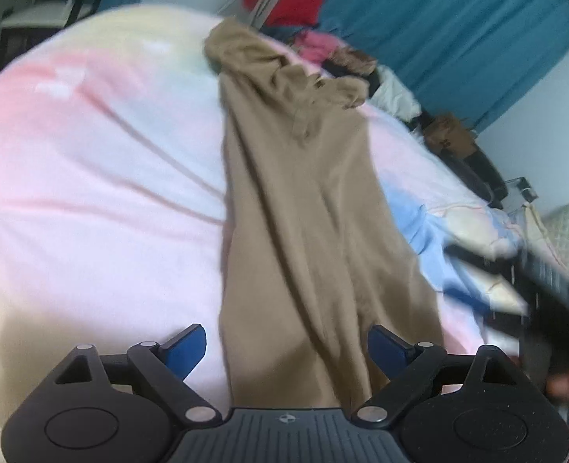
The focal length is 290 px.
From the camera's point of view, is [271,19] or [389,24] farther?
[389,24]

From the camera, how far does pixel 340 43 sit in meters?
1.371

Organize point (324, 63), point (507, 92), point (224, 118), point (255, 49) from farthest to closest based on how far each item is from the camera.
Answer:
point (507, 92) → point (324, 63) → point (255, 49) → point (224, 118)

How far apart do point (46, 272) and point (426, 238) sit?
1.690 ft

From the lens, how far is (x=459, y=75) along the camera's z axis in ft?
4.870

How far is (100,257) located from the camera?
17.7 centimetres

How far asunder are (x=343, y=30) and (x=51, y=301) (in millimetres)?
1734

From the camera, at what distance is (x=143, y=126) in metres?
0.262

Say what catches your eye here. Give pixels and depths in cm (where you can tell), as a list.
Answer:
- tan garment (308, 229)
- pastel bedspread (89, 205): 19.1 cm

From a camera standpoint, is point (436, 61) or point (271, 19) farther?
point (436, 61)

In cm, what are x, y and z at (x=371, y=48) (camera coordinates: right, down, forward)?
(50.0, -108.6, 142.4)

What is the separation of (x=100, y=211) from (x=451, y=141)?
1.979 meters

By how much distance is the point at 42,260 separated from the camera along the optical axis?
15.0cm

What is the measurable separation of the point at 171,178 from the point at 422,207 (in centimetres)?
46.3

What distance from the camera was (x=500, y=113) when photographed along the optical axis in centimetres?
165.5

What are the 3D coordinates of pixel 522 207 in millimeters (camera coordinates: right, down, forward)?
(1398, -175, 1296)

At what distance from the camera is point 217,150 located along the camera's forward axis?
0.971 feet

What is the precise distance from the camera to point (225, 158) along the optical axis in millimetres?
296
